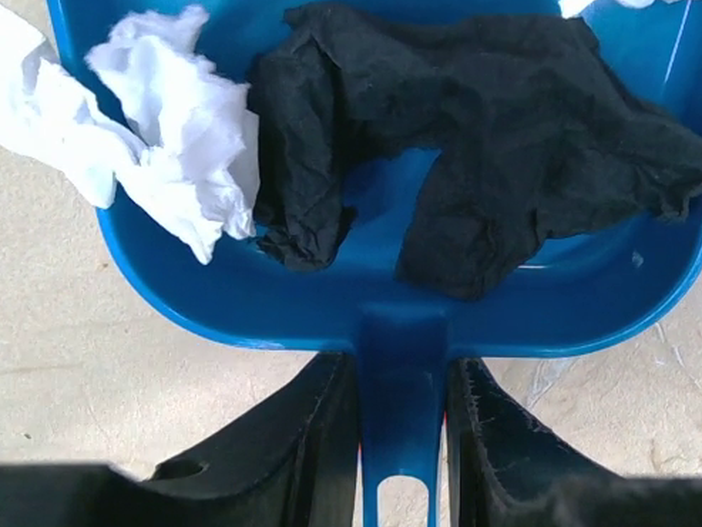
(1) What's the camera's distance to the point at column 378, row 475? Roughly is fine. Say it as you would aloud.
Solution: fourteen centimetres
(2) What's the camera's distance to the point at column 316, row 341? Roughly is fine. Say it as you would aloud.
Solution: thirteen centimetres
(3) What's the camera's distance to the point at column 437, row 71? Roughly is fine. Say it as you would aloud.
Solution: ten centimetres
(4) What's the camera's distance to the point at column 386, row 238? Roughly is fine. Say it as you would aloud.
Solution: fourteen centimetres
(5) What's the camera's distance to the point at column 187, row 71? Roughly is fine. Say it as you would aloud.
Solution: ten centimetres
(6) What's the camera's distance to the point at column 64, row 425? Roughly is fine. Say it as you would aloud.
Solution: twenty-two centimetres
(7) Tell me if the point at column 383, row 432 is beyond 28 centimetres from the camera. True or false?
Solution: false
